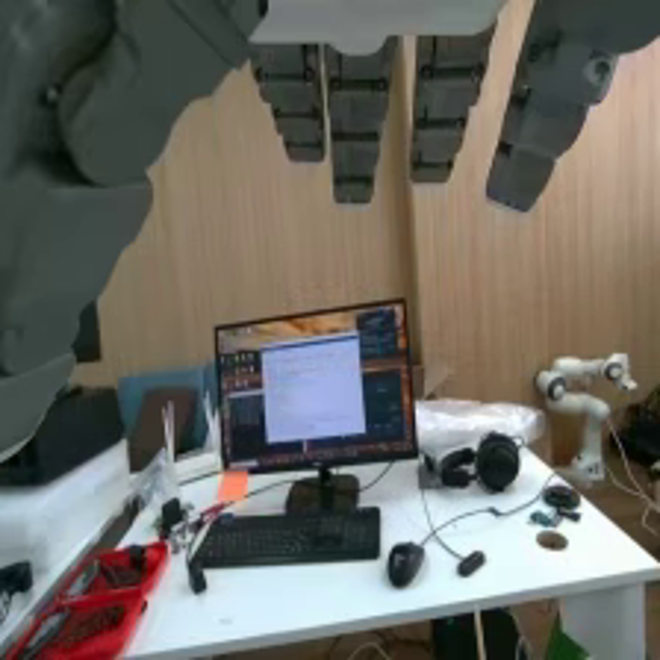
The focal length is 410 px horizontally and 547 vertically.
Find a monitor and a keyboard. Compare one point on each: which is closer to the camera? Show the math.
Monitor: pixel (334, 387), depth ≈ 108.3 cm
Keyboard: pixel (231, 540), depth ≈ 97.6 cm
Compare the depths: 97.6 < 108.3
Closer to the camera: keyboard
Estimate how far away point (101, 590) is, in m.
0.865
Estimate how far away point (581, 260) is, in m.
2.564
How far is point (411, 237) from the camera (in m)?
2.594
